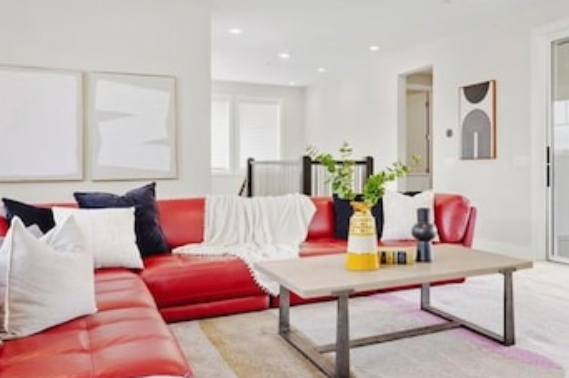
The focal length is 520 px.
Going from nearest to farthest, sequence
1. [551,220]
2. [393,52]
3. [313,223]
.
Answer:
[313,223], [551,220], [393,52]

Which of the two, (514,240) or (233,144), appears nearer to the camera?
(514,240)

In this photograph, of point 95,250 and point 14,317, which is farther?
point 95,250

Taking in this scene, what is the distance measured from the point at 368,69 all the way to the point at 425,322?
5725 millimetres

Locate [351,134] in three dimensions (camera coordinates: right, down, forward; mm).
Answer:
(1169, -934, 8714)

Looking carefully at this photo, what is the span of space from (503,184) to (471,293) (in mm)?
2186

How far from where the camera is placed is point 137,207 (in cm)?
365

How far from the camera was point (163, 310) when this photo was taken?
10.7 ft

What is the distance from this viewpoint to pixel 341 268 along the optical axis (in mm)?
2710

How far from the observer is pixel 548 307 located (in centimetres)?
334

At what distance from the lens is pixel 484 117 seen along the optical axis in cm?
570

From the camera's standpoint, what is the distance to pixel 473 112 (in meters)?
5.89

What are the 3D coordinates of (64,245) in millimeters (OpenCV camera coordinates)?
(-945, 243, 2451)

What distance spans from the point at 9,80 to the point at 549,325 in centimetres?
475

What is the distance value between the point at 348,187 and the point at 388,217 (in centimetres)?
136

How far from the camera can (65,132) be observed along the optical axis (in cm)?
505

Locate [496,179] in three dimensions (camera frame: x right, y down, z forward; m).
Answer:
(2.39, -0.11, 5.58)

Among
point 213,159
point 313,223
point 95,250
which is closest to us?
point 95,250

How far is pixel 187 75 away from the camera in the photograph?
541 centimetres

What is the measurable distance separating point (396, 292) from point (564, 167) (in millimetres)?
2443

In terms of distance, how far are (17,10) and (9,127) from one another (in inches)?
40.5

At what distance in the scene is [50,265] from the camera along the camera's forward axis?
2178 mm

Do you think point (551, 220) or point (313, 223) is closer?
point (313, 223)
